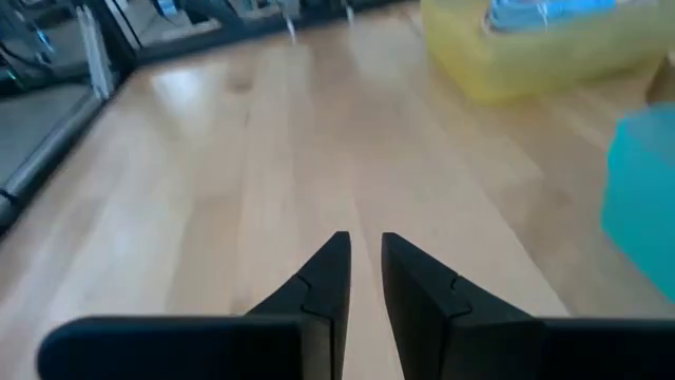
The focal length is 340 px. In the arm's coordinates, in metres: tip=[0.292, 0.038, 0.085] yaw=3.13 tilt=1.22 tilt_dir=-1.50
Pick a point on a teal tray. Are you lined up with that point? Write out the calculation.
Teal tray: pixel (643, 201)
Where the gripper would land, going straight down: (400, 371)
Gap right in the picture ~ 0.132 m
Gap up in the picture ~ 0.055 m
Picture right, in the arm's axes = (cos(yaw), sin(yaw)) = (cos(3.13), sin(3.13)) = (-1.000, 0.012)
Picture up, in the arm's axes = (-sin(yaw), cos(yaw)) = (-0.012, -1.000)
Move = gap right * picture right + gap up * picture up = 0.132 * (-1.000, 0.012) + 0.055 * (-0.012, -1.000) = (-0.133, -0.053) m
Target = tip + move = (0.292, 0.038) + (-0.133, -0.053) = (0.159, -0.015) m
Distance to move = sqrt((-0.133)**2 + (-0.053)**2) = 0.143 m
Lined up (within 0.02 m)? 0.143 >= 0.02, so no
